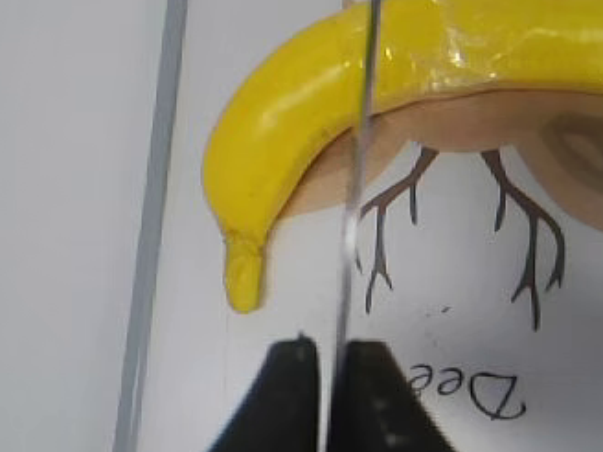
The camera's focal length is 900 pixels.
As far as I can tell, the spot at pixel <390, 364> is 10.9 cm from the camera.
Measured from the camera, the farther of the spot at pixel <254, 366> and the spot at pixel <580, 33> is the spot at pixel <254, 366>.
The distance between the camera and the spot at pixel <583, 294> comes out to 28.2 cm.
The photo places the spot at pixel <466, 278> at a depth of 29.1 cm.
